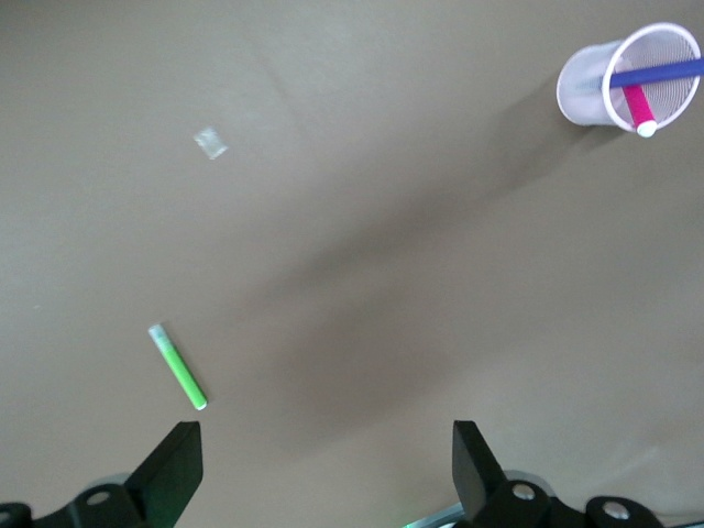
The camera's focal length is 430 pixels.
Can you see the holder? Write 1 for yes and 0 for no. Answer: 1
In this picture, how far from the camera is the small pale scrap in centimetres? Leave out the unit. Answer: 46.8
